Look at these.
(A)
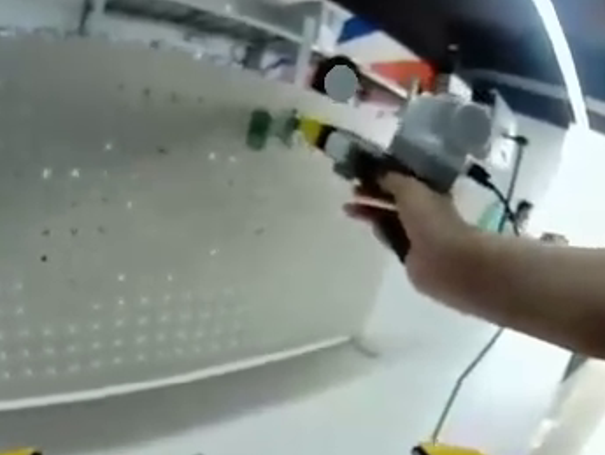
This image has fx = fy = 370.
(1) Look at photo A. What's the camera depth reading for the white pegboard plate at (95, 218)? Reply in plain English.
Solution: The camera is separated from the white pegboard plate at (95, 218) by 29.2 cm.
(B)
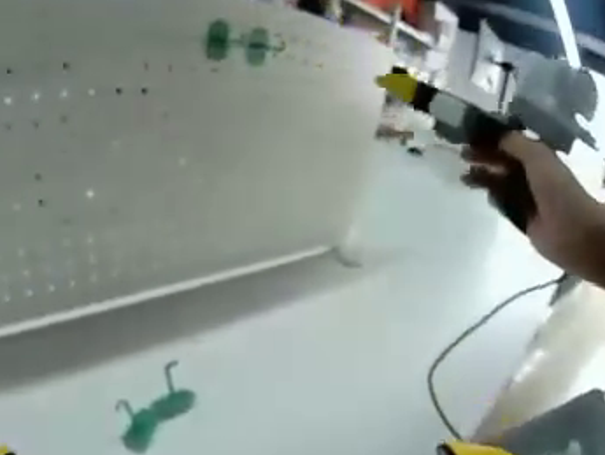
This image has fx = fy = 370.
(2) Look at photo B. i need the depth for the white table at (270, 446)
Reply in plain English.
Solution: The camera is separated from the white table at (270, 446) by 29.7 cm.
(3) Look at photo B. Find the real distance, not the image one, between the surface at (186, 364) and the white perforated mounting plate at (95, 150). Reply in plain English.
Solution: The real-world distance between the surface at (186, 364) and the white perforated mounting plate at (95, 150) is approximately 23.8 cm.
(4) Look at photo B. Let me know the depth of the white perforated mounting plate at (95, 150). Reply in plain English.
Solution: From where the picture was taken, the white perforated mounting plate at (95, 150) is about 30.9 cm away.
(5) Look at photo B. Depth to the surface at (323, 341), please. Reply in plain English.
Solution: The estimated depth of the surface at (323, 341) from the camera is 45.0 cm.
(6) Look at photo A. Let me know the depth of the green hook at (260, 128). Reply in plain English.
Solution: The depth of the green hook at (260, 128) is 37.8 cm.
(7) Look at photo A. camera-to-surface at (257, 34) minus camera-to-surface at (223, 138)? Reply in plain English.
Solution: Depth-wise, the surface at (257, 34) exceeds the surface at (223, 138) by 220.3 cm.
